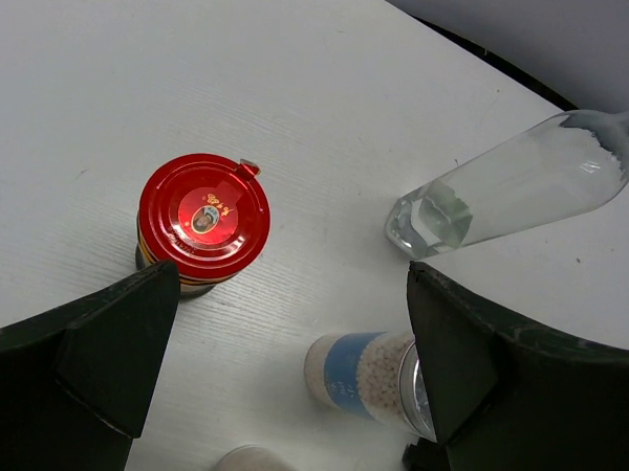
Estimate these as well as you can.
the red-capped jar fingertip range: 7.3 centimetres
